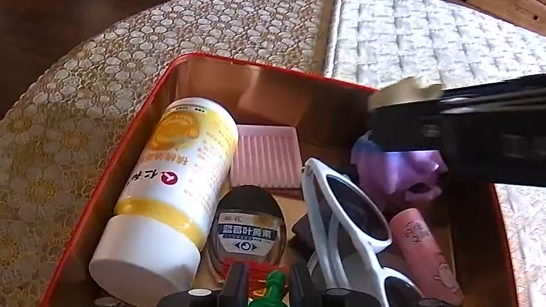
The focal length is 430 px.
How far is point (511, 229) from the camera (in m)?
0.266
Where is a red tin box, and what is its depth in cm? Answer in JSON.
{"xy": [102, 190], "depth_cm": 16.5}
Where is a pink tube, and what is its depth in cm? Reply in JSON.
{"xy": [425, 255], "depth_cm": 18.4}
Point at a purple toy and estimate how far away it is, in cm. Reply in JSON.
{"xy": [397, 170], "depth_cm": 21.5}
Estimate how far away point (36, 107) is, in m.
0.275
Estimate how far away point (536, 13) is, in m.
1.374
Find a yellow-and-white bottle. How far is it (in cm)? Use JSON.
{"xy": [167, 201], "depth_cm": 17.6}
